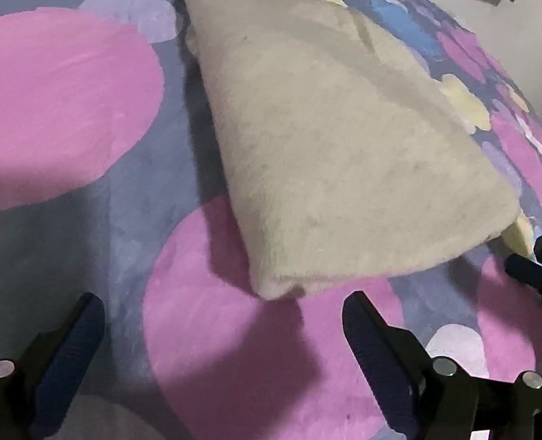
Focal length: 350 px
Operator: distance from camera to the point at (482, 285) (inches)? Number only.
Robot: 8
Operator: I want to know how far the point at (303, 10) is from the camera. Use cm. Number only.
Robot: 22
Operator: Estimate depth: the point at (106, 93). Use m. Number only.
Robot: 0.14
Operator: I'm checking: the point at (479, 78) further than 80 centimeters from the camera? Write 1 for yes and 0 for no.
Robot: 0
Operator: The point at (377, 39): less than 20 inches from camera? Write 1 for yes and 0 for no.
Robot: 1
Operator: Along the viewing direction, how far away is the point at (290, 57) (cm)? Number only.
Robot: 15
